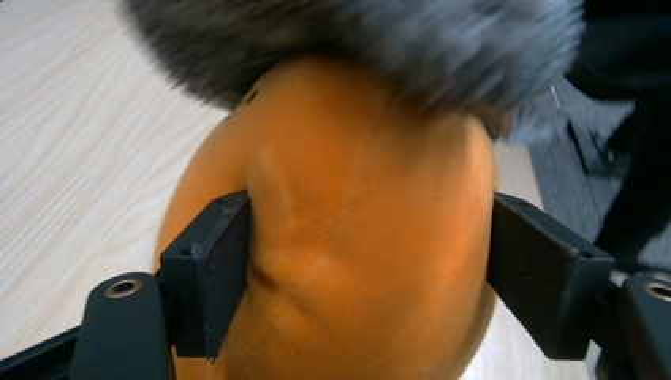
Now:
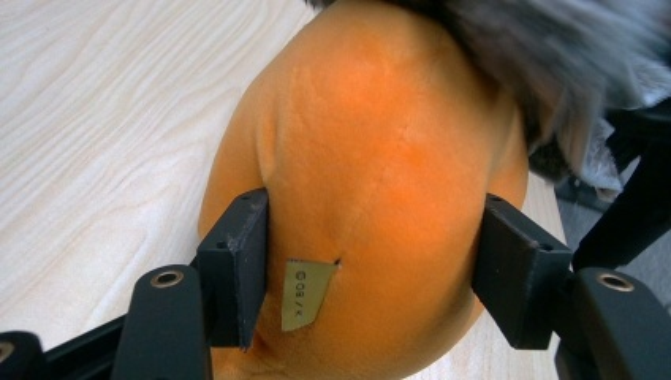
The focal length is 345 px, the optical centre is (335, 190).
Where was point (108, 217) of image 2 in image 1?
[102, 258]
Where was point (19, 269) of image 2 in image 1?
[28, 313]
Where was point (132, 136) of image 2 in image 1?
[122, 184]
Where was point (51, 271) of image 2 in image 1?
[54, 312]
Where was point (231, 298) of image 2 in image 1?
on the gripper
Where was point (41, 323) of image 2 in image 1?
hidden
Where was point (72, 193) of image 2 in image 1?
[71, 242]
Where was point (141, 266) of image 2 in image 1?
hidden
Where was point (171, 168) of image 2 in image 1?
[156, 207]
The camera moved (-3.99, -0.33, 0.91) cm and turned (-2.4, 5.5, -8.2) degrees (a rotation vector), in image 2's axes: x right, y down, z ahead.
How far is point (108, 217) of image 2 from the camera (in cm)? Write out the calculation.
In image 1: (102, 258)
Lens distortion: small
Without the rotation = (102, 258) rotated by (2.4, -5.5, 8.2) degrees = (45, 209)
Disparity in x = 45 − 108 = -63 px
Pixels from centre = 45 − 335 = -290 px
Depth = (focal length × move right − pixels from centre × move ahead) ÷ disparity = (345 × (-3.99) − (-290) × 0.91) ÷ (-63) = (-1376.55 − (-263.9)) ÷ (-63) = -1112.65 ÷ (-63) = 17.7 cm
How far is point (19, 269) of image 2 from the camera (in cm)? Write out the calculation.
In image 1: (28, 313)
Lens distortion: small
Without the rotation = (28, 313) rotated by (2.4, -5.5, 8.2) degrees = (-48, 257)
Disparity in x = -48 − 19 = -67 px
Pixels from centre = -48 − 335 = -383 px
Depth = (focal length × move right − pixels from centre × move ahead) ÷ disparity = (345 × (-3.99) − (-383) × 0.91) ÷ (-67) = (-1376.55 − (-348.53)) ÷ (-67) = -1028.02 ÷ (-67) = 15.3 cm
